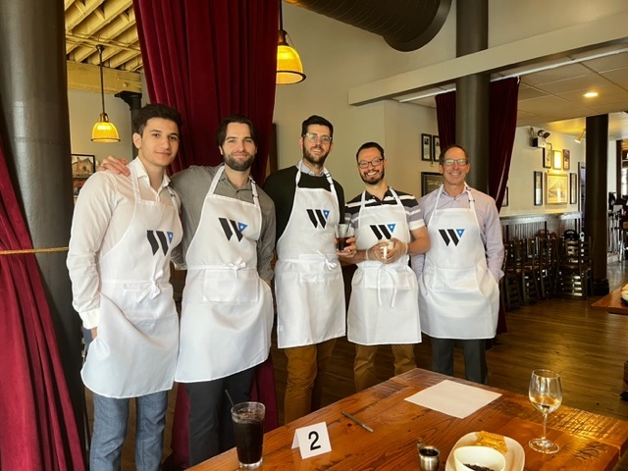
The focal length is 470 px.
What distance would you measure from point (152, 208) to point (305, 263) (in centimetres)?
91

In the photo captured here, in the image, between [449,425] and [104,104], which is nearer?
[449,425]

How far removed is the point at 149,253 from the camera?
188cm

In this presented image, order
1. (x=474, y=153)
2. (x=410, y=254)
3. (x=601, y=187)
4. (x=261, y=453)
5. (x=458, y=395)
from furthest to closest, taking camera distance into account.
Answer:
(x=601, y=187) → (x=474, y=153) → (x=410, y=254) → (x=458, y=395) → (x=261, y=453)

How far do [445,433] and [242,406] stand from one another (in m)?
0.60

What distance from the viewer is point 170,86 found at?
2383mm

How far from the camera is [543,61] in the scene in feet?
14.0

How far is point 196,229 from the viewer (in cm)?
214

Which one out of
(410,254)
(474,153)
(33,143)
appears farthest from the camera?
(474,153)

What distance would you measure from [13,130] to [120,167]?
1.60ft

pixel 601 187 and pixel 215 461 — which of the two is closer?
pixel 215 461

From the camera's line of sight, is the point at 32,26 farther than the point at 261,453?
Yes

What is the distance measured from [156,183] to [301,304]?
98 centimetres

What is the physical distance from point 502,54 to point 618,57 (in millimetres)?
960

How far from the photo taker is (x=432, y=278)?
3064 mm

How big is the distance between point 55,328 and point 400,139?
4.46 meters

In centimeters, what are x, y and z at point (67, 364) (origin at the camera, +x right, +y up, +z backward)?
(-109, -57, -207)

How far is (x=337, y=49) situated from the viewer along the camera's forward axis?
5.89 meters

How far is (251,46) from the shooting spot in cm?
260

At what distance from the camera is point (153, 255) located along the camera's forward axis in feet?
6.21

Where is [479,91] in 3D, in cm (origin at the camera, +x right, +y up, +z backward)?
(163, 142, -465)

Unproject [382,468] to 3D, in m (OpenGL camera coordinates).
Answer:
(0.18, -0.60, -1.22)

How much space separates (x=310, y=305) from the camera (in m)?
2.53
